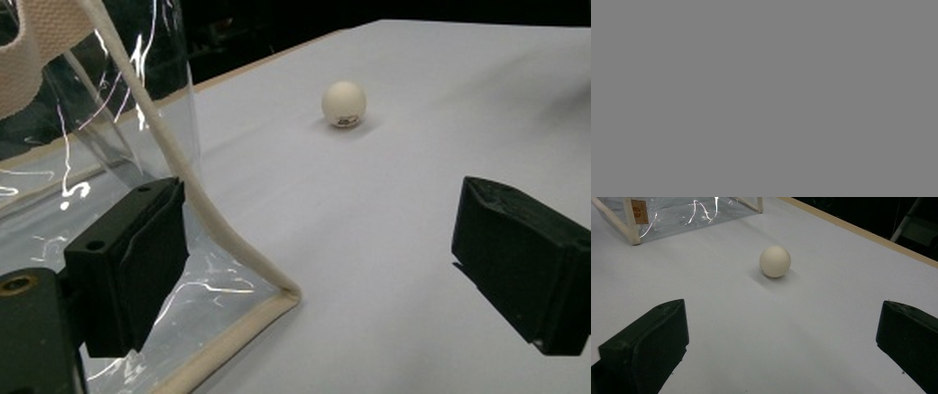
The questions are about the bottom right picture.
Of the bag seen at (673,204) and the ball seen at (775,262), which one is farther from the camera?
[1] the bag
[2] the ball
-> [1]
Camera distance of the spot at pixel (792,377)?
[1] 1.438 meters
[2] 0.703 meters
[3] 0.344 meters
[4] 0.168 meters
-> [4]
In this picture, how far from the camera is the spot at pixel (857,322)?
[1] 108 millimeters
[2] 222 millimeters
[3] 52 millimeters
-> [2]
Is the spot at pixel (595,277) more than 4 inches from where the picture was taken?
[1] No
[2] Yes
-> [2]
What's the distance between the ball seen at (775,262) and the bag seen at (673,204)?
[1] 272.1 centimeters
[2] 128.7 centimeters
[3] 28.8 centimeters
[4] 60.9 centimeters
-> [3]
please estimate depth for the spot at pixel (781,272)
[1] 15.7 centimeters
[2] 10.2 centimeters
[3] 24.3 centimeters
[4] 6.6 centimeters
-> [3]
